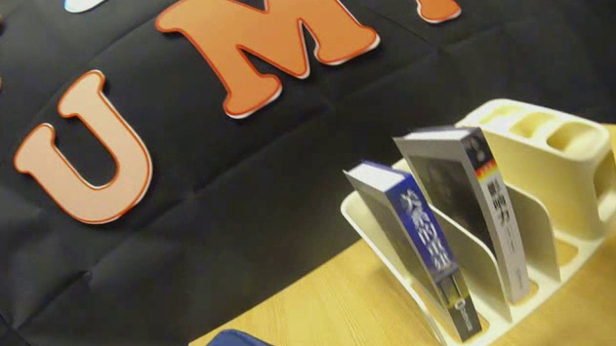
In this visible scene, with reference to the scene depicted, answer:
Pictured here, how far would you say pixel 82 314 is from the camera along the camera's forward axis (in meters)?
0.535

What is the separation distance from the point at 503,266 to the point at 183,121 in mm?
578

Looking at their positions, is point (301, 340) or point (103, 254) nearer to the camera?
point (301, 340)

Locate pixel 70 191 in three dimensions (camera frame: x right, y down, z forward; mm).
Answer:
(-507, 21, 527)

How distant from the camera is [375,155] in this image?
0.673m

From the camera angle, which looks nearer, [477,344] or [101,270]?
[477,344]

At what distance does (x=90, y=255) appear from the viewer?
0.566 m

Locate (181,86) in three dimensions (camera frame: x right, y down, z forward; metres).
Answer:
(-0.233, -0.198, 0.539)

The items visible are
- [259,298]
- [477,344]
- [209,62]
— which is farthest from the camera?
[259,298]

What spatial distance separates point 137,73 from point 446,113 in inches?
26.85

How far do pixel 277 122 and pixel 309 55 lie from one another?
170mm

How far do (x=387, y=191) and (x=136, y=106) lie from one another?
501 mm

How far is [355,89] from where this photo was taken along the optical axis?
0.623 metres

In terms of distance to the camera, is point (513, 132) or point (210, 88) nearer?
point (513, 132)

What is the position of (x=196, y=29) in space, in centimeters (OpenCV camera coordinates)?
(-20.0, -32.8, 51.8)

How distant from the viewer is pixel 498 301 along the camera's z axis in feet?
0.907

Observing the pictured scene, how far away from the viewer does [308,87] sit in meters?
0.598

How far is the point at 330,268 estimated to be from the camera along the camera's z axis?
0.674 metres

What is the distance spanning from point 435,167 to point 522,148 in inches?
6.47

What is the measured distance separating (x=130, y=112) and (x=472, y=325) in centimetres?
67.6

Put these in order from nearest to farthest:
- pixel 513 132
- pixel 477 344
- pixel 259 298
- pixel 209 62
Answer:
pixel 477 344
pixel 513 132
pixel 209 62
pixel 259 298

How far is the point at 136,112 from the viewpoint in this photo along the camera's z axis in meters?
0.527

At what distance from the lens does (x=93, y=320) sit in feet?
1.796
